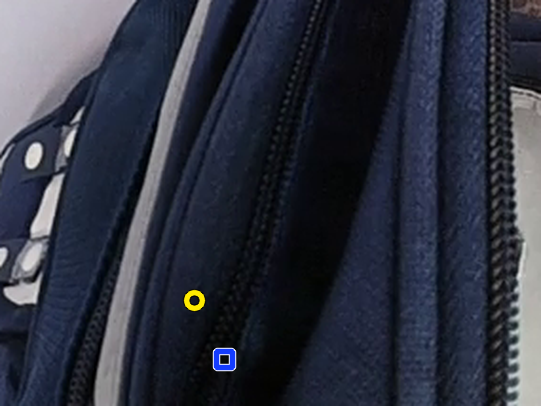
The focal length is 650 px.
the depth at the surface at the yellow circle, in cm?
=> 8.5 cm.
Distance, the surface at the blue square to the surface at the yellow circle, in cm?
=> 0.9 cm.
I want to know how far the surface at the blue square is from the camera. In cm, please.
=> 8.6 cm.
